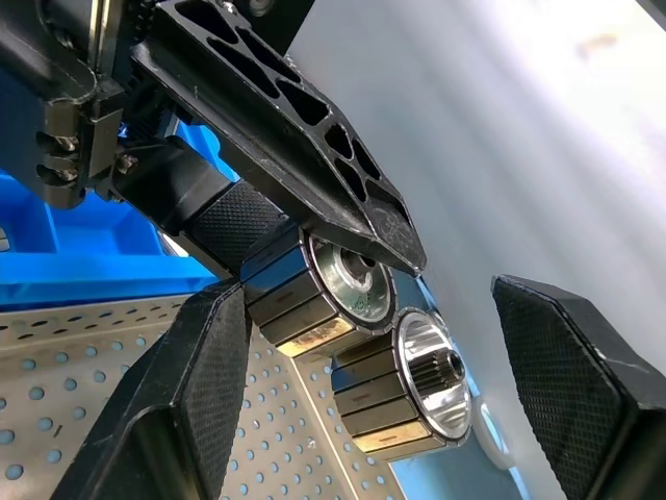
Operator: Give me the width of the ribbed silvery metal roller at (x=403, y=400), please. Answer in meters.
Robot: 0.037 meters
